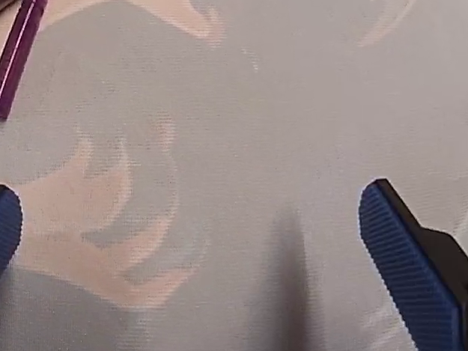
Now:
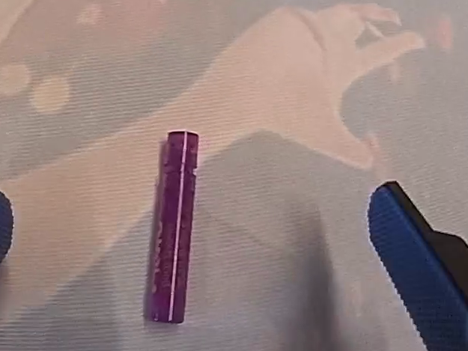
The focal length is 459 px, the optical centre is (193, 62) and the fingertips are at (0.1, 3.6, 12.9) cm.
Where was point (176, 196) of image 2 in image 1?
[22, 24]
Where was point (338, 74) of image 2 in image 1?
out of view
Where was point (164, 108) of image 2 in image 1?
out of view
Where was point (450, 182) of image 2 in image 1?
[285, 61]
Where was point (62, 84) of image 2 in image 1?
out of view
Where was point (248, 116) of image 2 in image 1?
out of view
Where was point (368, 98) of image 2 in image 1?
out of view
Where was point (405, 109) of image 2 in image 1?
[253, 0]
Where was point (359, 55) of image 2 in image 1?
out of view
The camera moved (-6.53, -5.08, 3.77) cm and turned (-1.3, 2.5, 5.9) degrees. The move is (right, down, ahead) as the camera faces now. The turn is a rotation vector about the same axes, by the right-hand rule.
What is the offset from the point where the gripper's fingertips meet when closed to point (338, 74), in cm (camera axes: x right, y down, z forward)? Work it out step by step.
In image 1: out of view, so can't triangulate
Estimated depth ≈ 16.3 cm
Right of the camera ≈ 5.3 cm
Down from the camera ≈ 0.4 cm
From the fingertips = (right, down, depth) - fingertips = (5.3, 0.4, 16.3) - (0.1, 3.6, 12.9) = (5.2, -3.2, 3.4) cm
Between the fingers? no
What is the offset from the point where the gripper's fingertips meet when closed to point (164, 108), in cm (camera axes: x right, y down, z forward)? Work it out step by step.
In image 1: out of view, so can't triangulate
Estimated depth ≈ 15.4 cm
Right of the camera = (x - centre x) · depth / focal length = (164 - 193) · 15.4 / 459 = -1.0 cm
Down from the camera = (y - centre y) · depth / focal length = (108 - 62) · 15.4 / 459 = 1.5 cm
From the fingertips = (right, down, depth) - fingertips = (-1.0, 1.5, 15.4) - (0.1, 3.6, 12.9) = (-1.1, -2.1, 2.5) cm
Between the fingers? no
